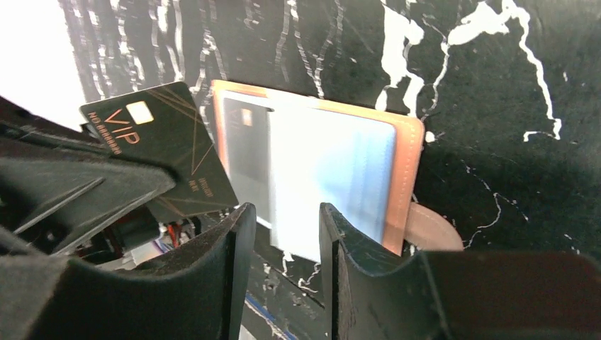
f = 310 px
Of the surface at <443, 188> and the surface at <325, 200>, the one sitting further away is the surface at <325, 200>.
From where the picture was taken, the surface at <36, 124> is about 15.9 centimetres away.
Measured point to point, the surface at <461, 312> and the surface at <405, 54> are 12.1 centimetres apart.
